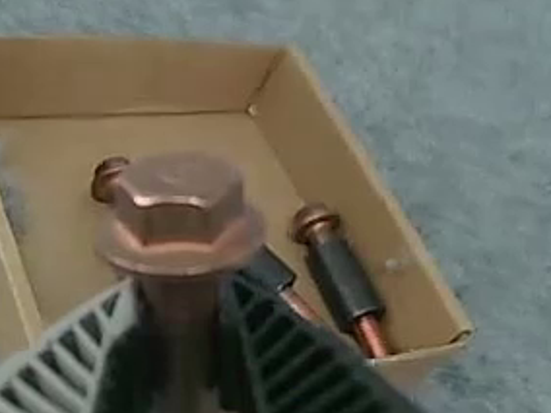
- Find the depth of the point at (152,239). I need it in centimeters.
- Roughly 11.2 cm.
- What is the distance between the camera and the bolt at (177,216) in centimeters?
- 11.0 cm.
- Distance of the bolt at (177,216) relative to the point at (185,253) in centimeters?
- About 0.5 cm.
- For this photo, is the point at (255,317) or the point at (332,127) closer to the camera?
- The point at (255,317) is closer.
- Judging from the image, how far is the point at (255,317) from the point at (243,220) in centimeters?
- About 1.5 cm apart.
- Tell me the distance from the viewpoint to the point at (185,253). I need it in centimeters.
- The depth is 11.1 cm.
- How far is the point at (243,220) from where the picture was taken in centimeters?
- I'd say 11.7 cm.
